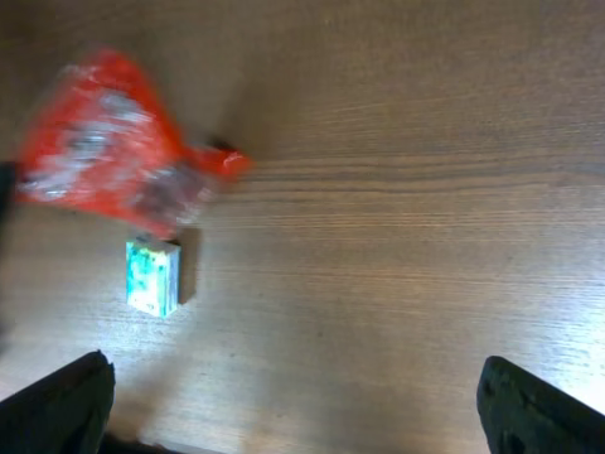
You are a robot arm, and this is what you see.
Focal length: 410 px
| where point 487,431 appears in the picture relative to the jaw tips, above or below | below |
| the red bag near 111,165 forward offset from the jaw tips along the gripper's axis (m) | 0.191 |
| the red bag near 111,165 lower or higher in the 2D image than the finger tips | higher |
